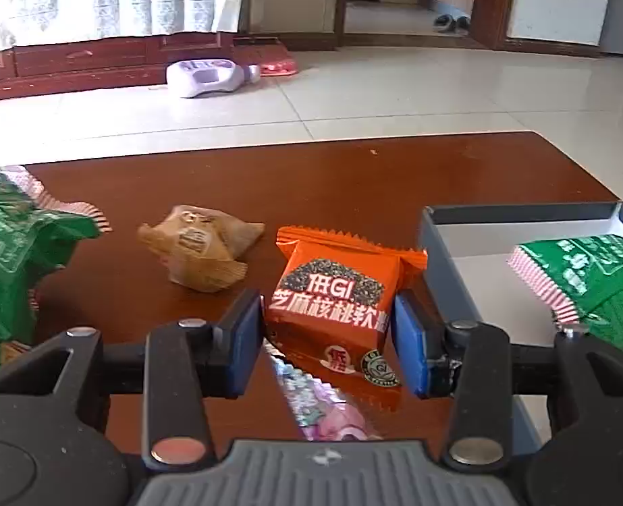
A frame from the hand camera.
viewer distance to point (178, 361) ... 0.3 feet
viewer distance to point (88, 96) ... 5.3 feet
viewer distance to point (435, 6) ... 10.5 feet
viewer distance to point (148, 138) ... 4.6 feet
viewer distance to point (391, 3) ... 10.7 feet
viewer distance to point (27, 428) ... 0.2 feet
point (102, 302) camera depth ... 1.0 feet
